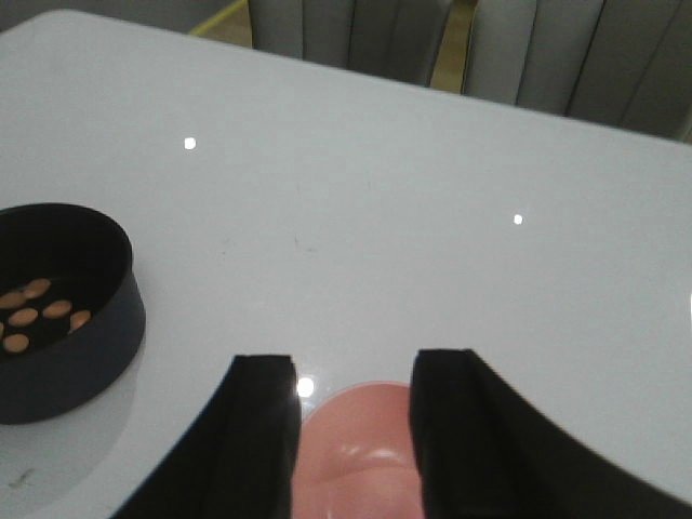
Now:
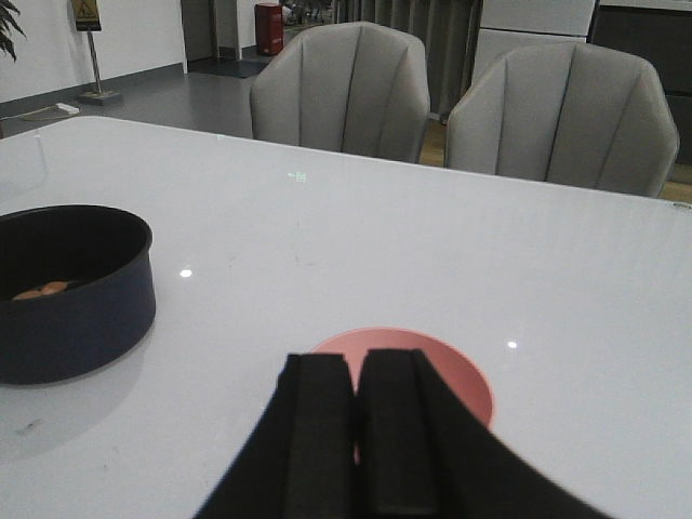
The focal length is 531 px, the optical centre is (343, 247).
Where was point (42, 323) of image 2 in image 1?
[20, 380]
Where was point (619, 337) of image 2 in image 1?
[637, 351]
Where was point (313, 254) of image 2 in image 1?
[313, 233]
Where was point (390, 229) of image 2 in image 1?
[399, 195]
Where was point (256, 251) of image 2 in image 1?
[252, 229]
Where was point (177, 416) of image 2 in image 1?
hidden
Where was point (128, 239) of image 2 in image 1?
[108, 240]
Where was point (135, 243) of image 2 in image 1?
[116, 246]
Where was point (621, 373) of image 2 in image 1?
[635, 402]
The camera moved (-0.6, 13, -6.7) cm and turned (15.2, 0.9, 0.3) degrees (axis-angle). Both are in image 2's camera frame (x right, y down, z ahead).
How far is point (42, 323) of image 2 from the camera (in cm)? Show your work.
Match in image 1: (20, 380)
Lens distortion: small
Without the rotation = (20, 380) rotated by (-15.2, -0.9, -0.3) degrees = (-28, 549)
Disparity in y = 549 - 323 = 226 px
Pixels from centre = 549 - 247 = 302 px
Depth = (focal length · move down - pixels from centre · move ahead) / disparity = (531 · 13 - 302 · (-6.7)) / 226 = (6903 - (-2023.4)) / 226 = 8926.4 / 226 = 39.5 cm
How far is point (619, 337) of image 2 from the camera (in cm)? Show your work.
Match in image 1: (637, 351)
Lens distortion: small
Without the rotation = (637, 351) rotated by (-15.2, -0.9, -0.3) degrees = (654, 506)
Disparity in y = 506 - 337 = 169 px
Pixels from centre = 506 - 247 = 259 px
Depth = (focal length · move down - pixels from centre · move ahead) / disparity = (531 · 13 - 259 · (-6.7)) / 169 = (6903 - (-1735.3)) / 169 = 8638.3 / 169 = 51.1 cm
